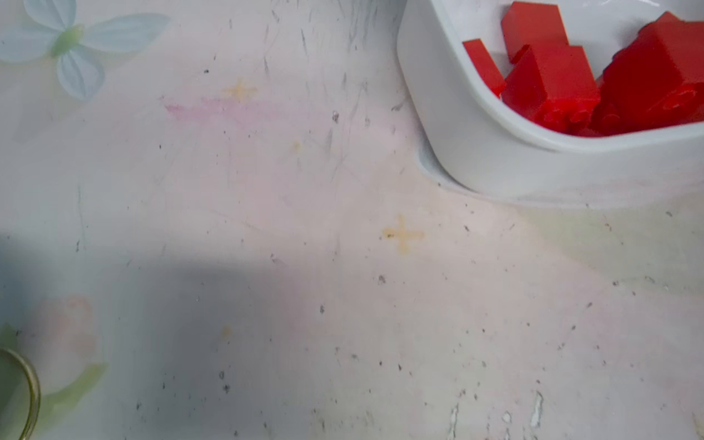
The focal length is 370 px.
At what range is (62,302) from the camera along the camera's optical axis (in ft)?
0.547

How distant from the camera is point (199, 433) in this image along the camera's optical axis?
0.525 feet

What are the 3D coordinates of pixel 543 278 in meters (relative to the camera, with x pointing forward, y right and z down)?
(0.237, 0.105, 0.033)

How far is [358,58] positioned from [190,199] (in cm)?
15.2

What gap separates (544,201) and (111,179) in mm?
263

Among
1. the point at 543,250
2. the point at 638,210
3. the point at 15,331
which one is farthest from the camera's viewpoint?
the point at 638,210

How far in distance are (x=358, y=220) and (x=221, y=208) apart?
0.081 m

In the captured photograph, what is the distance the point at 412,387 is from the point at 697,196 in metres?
0.224

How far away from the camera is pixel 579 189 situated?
26.9 centimetres

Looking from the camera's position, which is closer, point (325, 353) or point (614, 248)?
point (325, 353)

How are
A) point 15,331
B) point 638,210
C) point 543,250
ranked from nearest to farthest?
point 15,331
point 543,250
point 638,210

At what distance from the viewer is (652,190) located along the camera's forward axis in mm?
281

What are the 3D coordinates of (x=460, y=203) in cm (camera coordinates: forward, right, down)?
(24.5, 6.2, -0.7)

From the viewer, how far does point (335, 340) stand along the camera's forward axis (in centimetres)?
19.4

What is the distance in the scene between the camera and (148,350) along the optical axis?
169 mm

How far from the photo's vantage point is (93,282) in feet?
0.572

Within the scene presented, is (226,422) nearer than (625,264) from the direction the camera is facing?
Yes

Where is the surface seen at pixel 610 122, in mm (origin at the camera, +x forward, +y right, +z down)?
(266, 149, -53)

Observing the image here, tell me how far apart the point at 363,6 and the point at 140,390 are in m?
0.286

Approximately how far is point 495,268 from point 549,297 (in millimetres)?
31

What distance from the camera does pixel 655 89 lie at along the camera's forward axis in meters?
0.247

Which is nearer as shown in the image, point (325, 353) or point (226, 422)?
point (226, 422)

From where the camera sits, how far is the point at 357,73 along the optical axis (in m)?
0.272
